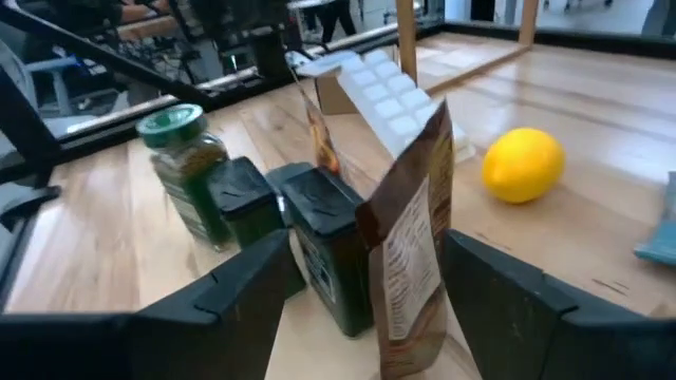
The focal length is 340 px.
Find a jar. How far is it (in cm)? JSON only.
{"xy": [188, 149], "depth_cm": 23.1}
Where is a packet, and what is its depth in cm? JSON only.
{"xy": [405, 214], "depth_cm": 11.6}
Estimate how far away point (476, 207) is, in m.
0.265
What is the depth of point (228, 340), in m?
0.059
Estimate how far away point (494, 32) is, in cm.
60.2
